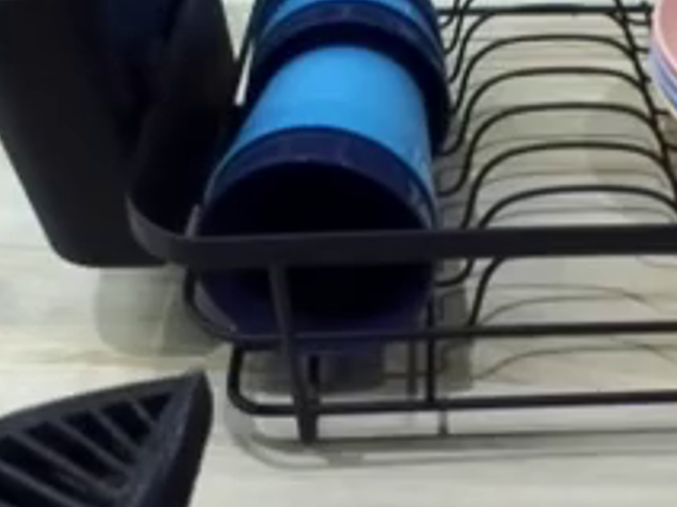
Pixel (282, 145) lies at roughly 352 mm from the camera.
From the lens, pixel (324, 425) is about 391 mm away.
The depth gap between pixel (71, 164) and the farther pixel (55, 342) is 61 mm.
